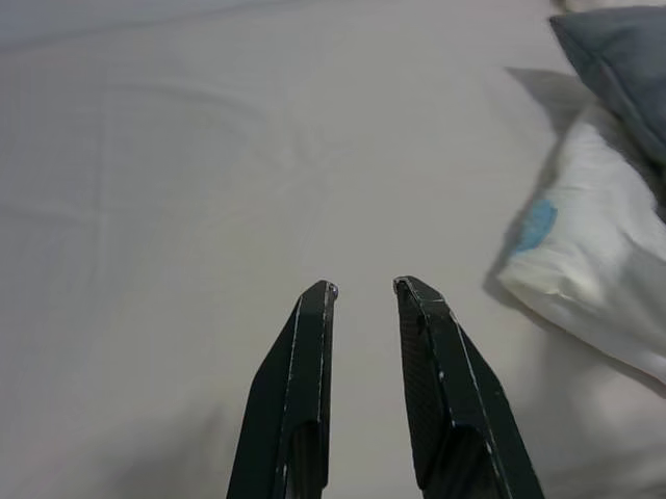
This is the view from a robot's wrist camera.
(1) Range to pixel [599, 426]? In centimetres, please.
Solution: Looks like 32.6cm.
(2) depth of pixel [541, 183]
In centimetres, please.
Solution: Close to 48.1cm.
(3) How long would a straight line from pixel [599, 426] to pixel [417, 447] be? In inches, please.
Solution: 12.7in
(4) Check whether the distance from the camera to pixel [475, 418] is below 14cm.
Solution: Yes
